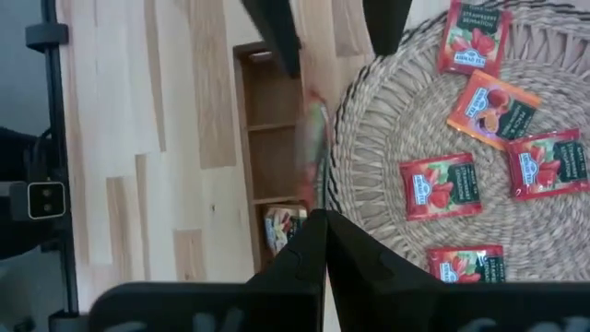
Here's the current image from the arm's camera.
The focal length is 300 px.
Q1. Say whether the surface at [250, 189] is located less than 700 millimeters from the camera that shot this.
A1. yes

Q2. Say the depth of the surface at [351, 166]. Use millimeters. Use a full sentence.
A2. In camera coordinates, the surface at [351, 166] has a depth of 341 millimeters.

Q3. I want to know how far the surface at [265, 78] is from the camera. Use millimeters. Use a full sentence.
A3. From the lens, the surface at [265, 78] is about 341 millimeters away.

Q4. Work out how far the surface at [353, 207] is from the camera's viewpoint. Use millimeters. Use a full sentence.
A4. The surface at [353, 207] has a depth from the camera of 341 millimeters.

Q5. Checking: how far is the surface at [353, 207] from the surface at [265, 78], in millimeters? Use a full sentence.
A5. In the real scene, the surface at [353, 207] and the surface at [265, 78] are separated by 176 millimeters, point to point.

